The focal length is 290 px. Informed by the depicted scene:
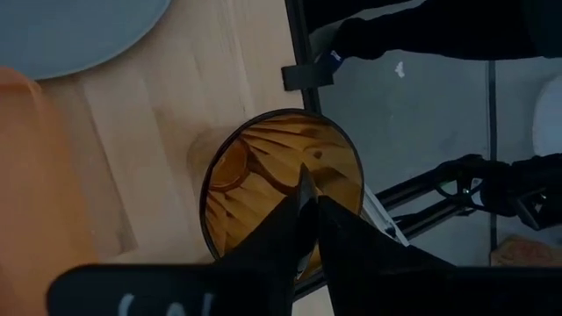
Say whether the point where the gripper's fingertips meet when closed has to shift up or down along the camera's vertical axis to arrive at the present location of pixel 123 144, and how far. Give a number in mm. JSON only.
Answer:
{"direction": "up", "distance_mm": 33}

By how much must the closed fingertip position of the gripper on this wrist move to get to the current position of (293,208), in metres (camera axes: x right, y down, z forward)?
(-0.007, -0.004, -0.018)

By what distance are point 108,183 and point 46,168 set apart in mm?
43

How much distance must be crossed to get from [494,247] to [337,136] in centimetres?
247.7

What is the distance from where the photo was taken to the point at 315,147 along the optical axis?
15.0 centimetres

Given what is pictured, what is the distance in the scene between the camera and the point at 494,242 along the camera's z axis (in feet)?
6.59

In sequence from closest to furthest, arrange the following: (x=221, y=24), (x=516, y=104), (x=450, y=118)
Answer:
1. (x=221, y=24)
2. (x=450, y=118)
3. (x=516, y=104)

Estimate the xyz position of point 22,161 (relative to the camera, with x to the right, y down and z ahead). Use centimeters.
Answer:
(-19.3, 0.1, 20.9)

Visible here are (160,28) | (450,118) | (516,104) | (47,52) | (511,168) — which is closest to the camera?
(47,52)

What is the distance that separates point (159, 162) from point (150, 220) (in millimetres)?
53

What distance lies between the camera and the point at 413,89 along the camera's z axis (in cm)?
143.9

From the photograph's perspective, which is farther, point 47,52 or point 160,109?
point 160,109

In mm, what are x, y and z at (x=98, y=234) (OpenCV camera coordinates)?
(-156, 63, 238)

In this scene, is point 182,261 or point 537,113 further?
point 537,113

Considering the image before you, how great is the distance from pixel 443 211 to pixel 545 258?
2.21 meters

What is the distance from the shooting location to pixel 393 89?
1380 millimetres

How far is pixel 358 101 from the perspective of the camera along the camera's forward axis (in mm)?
1300

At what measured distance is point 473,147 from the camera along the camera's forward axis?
171.8 cm

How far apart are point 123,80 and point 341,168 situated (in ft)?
0.64

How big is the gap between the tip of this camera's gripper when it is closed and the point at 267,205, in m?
0.04

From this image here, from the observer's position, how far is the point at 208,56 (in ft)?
0.86

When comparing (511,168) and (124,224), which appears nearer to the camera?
(124,224)

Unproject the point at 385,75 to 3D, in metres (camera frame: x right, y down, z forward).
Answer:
(0.485, -0.408, 1.347)

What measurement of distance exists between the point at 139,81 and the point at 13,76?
78mm

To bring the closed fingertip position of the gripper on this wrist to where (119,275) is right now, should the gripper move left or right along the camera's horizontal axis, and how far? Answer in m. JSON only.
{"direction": "left", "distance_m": 0.030}

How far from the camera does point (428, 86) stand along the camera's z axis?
58.40 inches

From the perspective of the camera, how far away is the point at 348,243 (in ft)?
0.22
